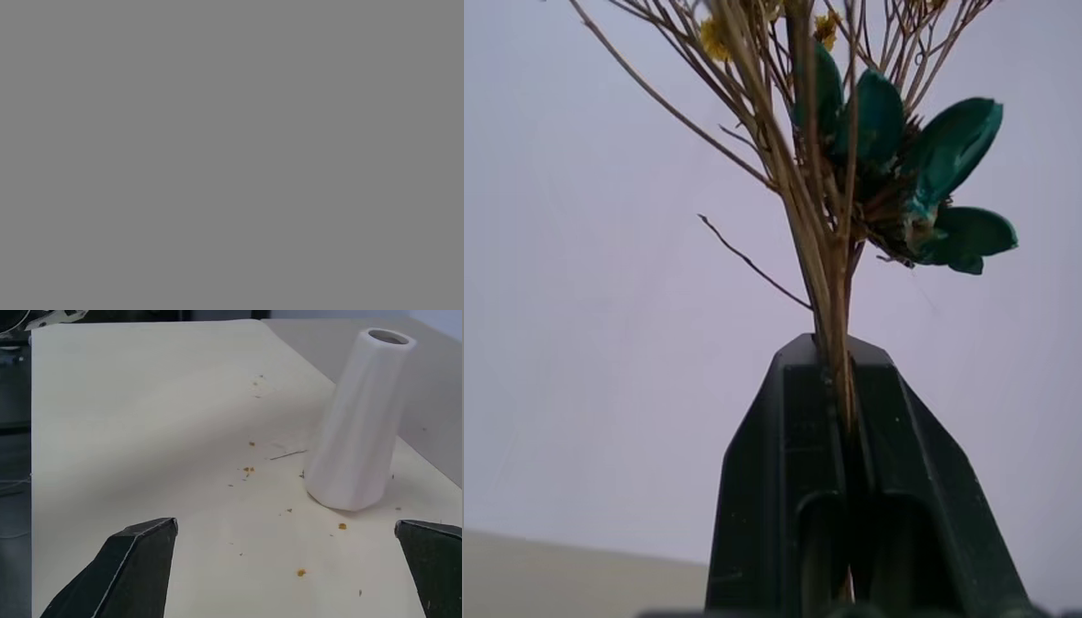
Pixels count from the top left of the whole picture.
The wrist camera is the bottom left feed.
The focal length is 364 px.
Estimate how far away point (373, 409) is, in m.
0.273
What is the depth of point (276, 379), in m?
0.524
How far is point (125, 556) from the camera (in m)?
0.070
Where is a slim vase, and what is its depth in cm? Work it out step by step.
Location: (360, 420)
Endpoints: (337, 509), (378, 328)
Apparent span = √((378 - 337)² + (509 - 328)²) = 186 px
True span ≈ 14.9 cm
Distance from the camera = focal length · true span / apparent span = 364 · 14.9 / 186 = 29.2 cm
